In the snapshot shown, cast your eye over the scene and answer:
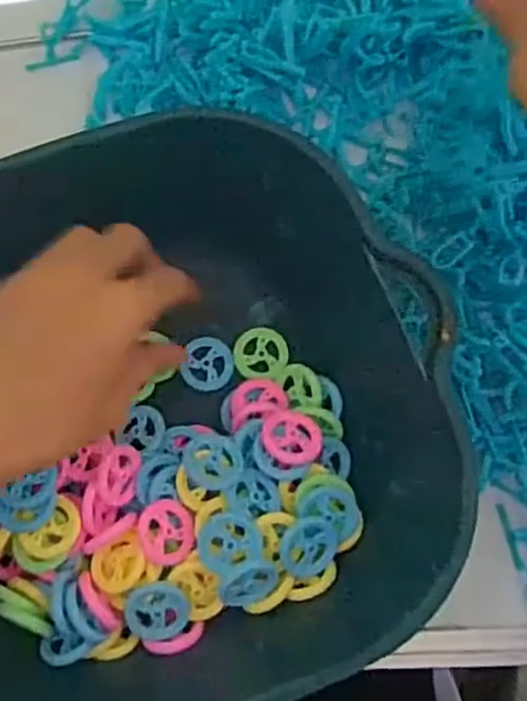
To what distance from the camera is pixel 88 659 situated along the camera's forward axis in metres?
0.320

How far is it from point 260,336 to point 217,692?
18.3cm

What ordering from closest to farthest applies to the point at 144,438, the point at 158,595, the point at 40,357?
the point at 40,357 → the point at 158,595 → the point at 144,438

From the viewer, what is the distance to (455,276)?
0.387 meters

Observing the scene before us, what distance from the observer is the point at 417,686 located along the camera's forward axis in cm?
56.1

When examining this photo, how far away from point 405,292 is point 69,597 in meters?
0.205

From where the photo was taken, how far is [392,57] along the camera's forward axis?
0.411m

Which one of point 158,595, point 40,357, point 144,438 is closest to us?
point 40,357

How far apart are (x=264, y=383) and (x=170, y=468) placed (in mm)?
69

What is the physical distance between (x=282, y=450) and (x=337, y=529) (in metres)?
0.045

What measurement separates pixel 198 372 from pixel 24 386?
0.443ft

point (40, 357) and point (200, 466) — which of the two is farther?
point (200, 466)

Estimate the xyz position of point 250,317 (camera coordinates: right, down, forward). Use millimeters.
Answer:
(-9, -18, 389)

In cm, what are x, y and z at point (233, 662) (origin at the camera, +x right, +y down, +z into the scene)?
(-1.7, 15.7, 35.2)

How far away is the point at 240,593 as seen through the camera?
12.82 inches

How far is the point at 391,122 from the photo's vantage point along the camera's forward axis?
42.4 cm

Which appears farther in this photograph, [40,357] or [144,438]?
[144,438]

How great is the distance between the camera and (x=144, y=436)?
360mm

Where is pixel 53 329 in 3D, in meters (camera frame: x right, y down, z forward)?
(-0.082, -0.008, 0.261)

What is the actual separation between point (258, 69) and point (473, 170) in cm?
12.9

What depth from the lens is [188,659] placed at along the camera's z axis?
0.345 m

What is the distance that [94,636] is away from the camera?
0.312 metres
